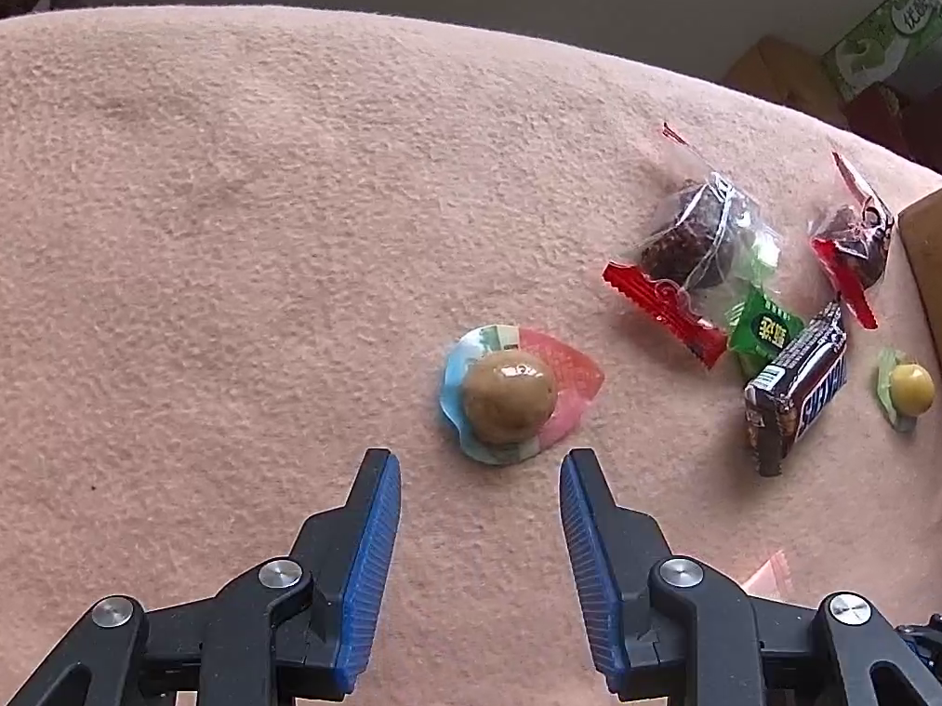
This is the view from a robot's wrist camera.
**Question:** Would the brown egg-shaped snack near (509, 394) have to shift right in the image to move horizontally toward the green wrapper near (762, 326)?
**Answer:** yes

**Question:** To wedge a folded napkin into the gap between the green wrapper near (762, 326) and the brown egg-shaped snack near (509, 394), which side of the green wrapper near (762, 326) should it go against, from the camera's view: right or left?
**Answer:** left

